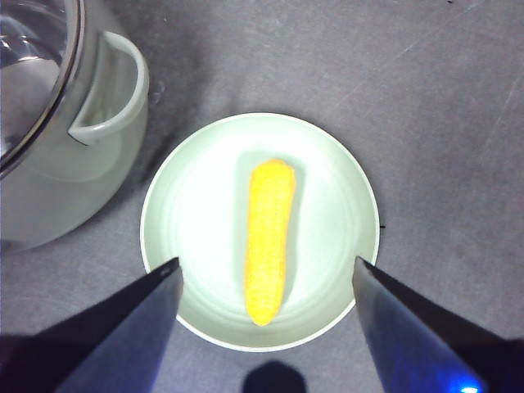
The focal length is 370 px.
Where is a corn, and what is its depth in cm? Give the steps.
Pixel: (272, 186)
Edges: (257, 324), (275, 159)
Span in pixels = √((275 − 257)² + (324 − 159)²) = 166 px
True span ≈ 13.5 cm
Depth = focal length × true span ÷ span in pixels = 370 × 13.5 ÷ 166 = 30.1 cm
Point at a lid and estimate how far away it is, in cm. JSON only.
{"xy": [38, 29], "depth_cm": 33.0}
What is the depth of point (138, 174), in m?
0.348
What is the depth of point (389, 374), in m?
0.096
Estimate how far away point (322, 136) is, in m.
0.327
